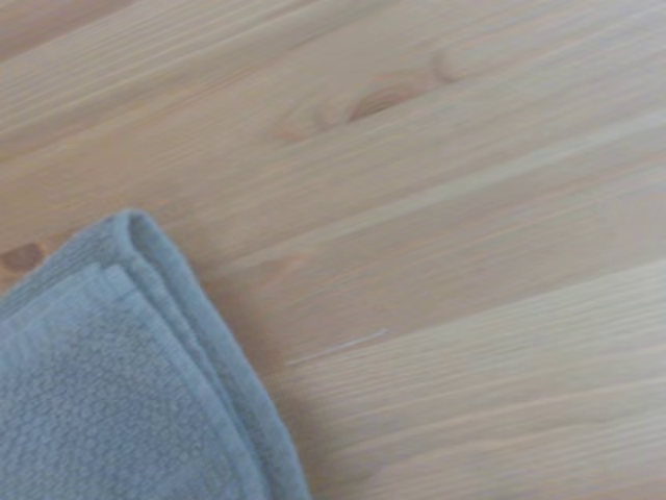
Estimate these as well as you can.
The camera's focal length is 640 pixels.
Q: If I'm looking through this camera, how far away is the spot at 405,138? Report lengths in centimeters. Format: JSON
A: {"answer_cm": 24.7}
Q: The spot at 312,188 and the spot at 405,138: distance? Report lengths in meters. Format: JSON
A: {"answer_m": 0.041}
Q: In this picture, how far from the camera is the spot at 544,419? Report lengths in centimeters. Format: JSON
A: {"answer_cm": 21.7}
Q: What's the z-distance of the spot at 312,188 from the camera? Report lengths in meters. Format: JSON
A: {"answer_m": 0.254}
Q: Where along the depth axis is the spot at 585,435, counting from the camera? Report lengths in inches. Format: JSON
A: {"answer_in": 8.4}
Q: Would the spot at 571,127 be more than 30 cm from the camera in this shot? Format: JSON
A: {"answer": false}
